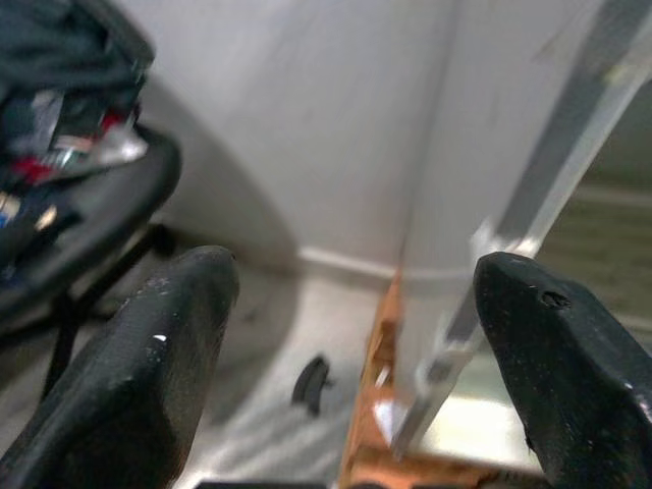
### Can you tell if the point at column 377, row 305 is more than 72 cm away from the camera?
Yes.

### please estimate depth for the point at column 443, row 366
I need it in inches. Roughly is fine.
The range from the camera to the point at column 443, row 366 is 15 in.

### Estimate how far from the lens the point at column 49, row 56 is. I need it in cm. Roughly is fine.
The depth of the point at column 49, row 56 is 53 cm.

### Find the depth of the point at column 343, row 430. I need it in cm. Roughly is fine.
From the viewpoint of this photo, the point at column 343, row 430 is 82 cm away.

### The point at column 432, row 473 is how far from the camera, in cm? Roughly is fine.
Looking through the camera, the point at column 432, row 473 is about 68 cm away.

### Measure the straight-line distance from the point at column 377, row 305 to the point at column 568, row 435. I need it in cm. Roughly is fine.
In the real scene, the point at column 377, row 305 and the point at column 568, row 435 are separated by 96 cm, point to point.

